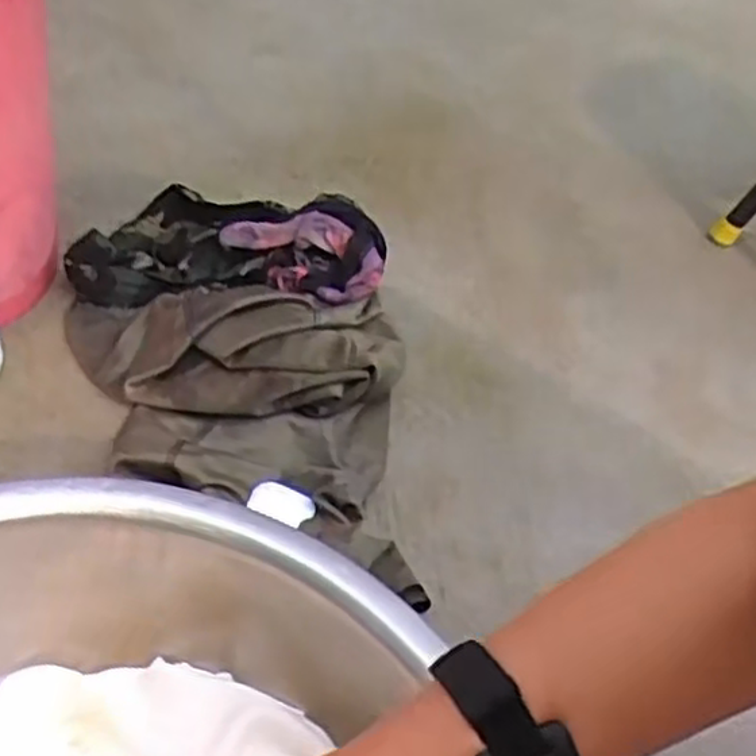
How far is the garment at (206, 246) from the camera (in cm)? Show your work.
Opposite edges: (63, 256), (387, 250)
True span ~ 31.5 cm
Span in pixels = sqrt((387 - 63)**2 + (256 - 250)**2) = 324 px
Focal length ~ 890 px
Distance from the camera = focal length * true span / span in pixels = 890 * 31.5 / 324 = 86.5 cm
